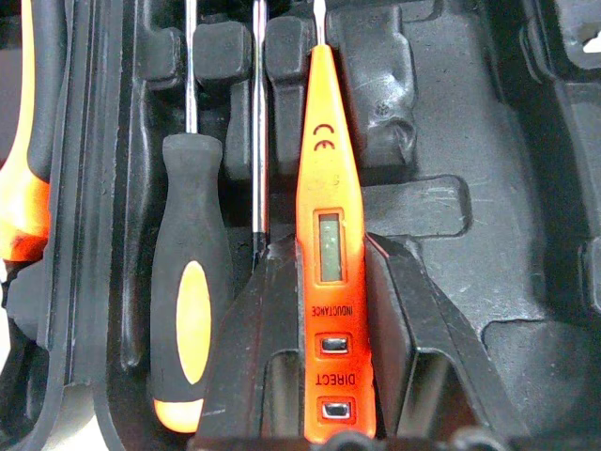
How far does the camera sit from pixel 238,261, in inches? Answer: About 4.1in.
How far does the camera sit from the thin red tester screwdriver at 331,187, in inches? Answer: About 3.5in.
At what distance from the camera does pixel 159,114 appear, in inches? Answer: About 4.2in.
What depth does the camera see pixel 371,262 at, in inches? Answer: About 3.3in.
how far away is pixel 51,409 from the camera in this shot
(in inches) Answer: About 3.4in.
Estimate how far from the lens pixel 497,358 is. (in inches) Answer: About 3.9in.
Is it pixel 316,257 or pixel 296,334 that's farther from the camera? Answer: Pixel 316,257.
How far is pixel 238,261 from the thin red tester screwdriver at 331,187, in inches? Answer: About 1.4in.
